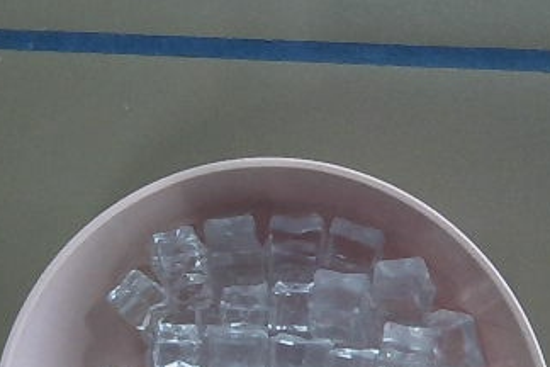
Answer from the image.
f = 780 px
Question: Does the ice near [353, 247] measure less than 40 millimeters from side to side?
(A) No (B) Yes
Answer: (B)

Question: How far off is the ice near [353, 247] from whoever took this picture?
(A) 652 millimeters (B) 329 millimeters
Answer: (B)

